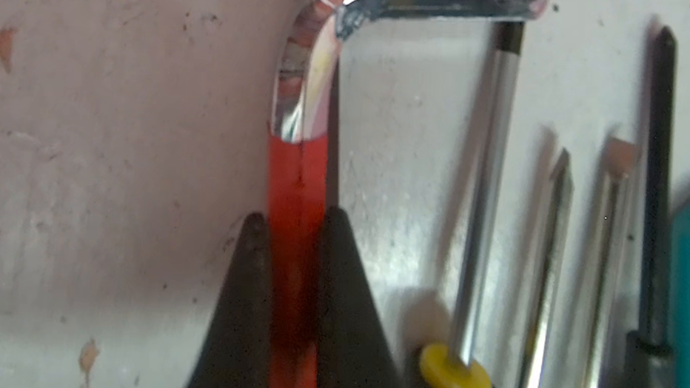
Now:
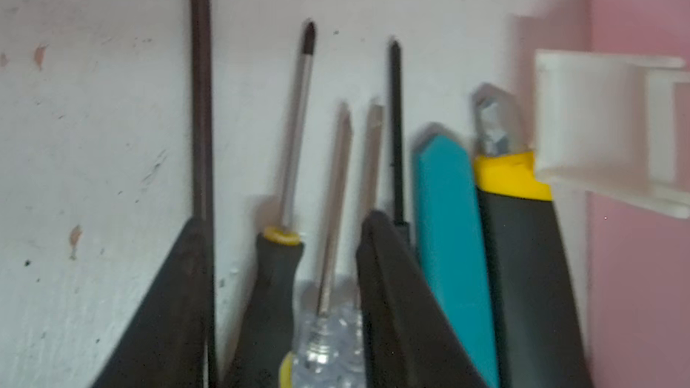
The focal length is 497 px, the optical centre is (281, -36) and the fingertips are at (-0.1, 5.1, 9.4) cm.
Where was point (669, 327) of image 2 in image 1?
out of view
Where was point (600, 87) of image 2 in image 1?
out of view
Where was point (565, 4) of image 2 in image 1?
out of view
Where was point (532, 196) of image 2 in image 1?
out of view
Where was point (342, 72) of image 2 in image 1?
[559, 81]
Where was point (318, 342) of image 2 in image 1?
out of view
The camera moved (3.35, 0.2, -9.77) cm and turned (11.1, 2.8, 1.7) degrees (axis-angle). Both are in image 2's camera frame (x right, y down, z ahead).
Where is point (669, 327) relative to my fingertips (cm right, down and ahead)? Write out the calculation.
Same point in image 1: out of view, so can't triangulate
Depth: about 17.2 cm
Right of the camera: about 13.5 cm
Down from the camera: about 11.8 cm
From the fingertips = (right, down, depth) - fingertips = (13.5, 11.8, 17.2) - (-0.1, 5.1, 9.4) = (13.6, 6.7, 7.8) cm
Between the fingers? no
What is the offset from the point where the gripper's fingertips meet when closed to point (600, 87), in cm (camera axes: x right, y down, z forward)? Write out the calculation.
Same point in image 1: out of view, so can't triangulate
Depth: about 19.2 cm
Right of the camera: about 12.3 cm
Down from the camera: about 4.5 cm
From the fingertips = (right, down, depth) - fingertips = (12.3, 4.5, 19.2) - (-0.1, 5.1, 9.4) = (12.4, -0.6, 9.8) cm
Between the fingers? no
